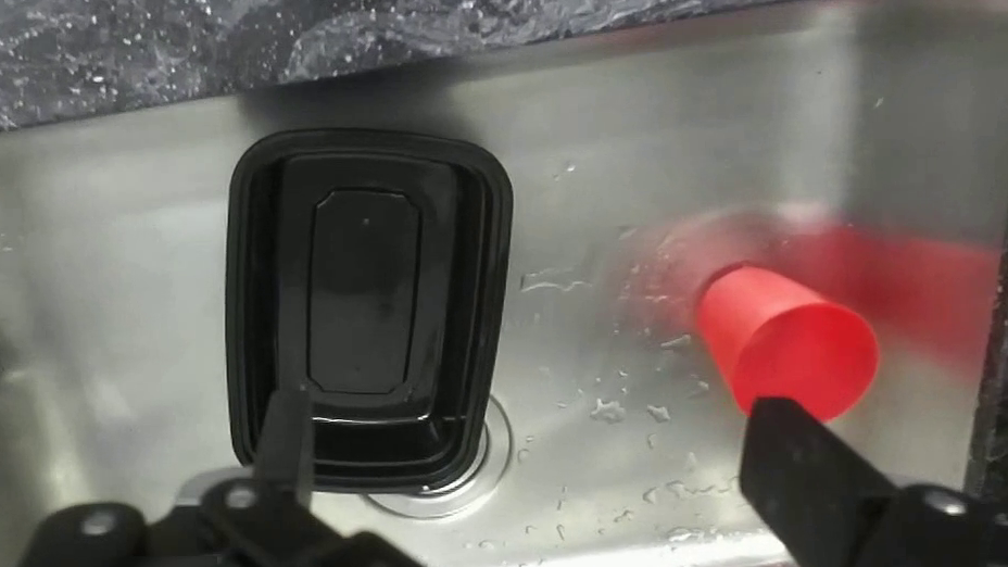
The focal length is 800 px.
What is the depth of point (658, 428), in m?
0.53
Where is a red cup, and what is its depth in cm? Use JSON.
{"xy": [790, 341], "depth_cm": 41.0}
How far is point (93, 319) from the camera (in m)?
0.49
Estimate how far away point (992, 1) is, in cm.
31.0
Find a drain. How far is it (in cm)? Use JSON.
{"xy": [408, 507], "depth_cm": 55.8}
